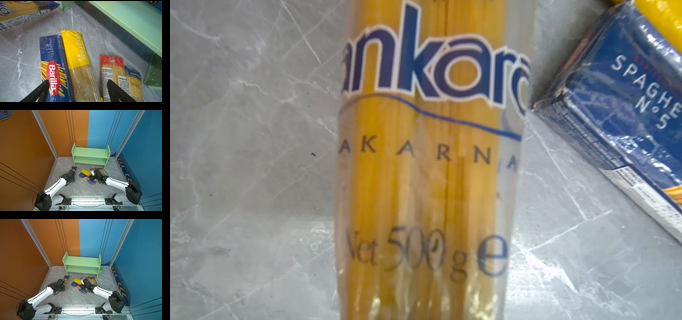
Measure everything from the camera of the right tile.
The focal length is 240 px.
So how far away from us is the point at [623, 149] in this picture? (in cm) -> Its depth is about 14.7cm.
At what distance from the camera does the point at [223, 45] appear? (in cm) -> It's about 15.8cm away.
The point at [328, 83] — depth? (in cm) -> 16.4cm, roughly.
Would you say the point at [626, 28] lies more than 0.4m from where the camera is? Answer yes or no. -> No.
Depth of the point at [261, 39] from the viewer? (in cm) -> 16.0cm.
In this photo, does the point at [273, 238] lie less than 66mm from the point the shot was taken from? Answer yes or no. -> No.
